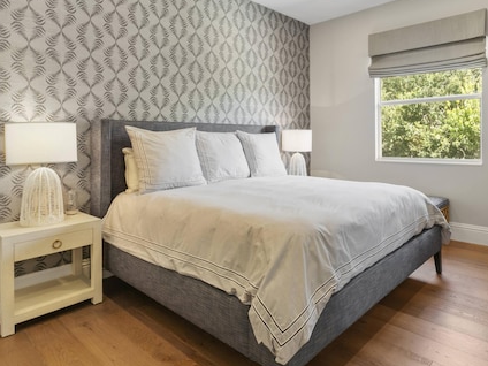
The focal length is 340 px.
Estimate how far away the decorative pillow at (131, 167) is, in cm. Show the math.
Opposite edges: (127, 147), (133, 192)
True size ≈ 34.7 cm
Size in pixels = √((133 - 127)² + (192 - 147)²) = 45 px
Distance = focal length × true size / size in pixels = 340 × 34.7 / 45 = 262.2 cm
